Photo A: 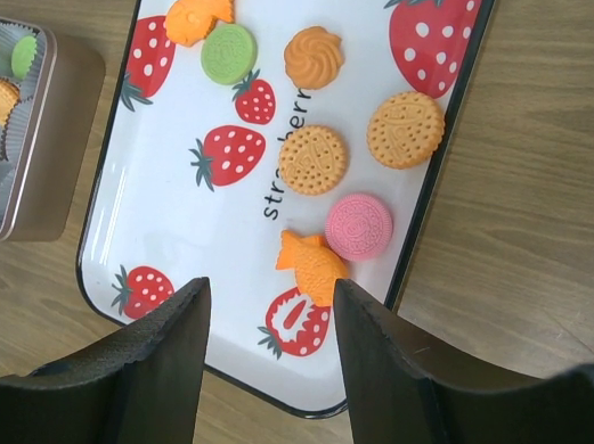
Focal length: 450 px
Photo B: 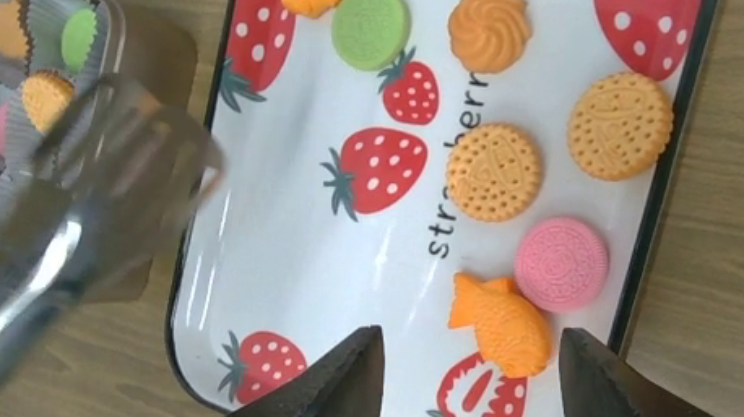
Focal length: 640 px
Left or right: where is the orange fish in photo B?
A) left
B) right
B

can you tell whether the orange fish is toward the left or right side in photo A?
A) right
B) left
B

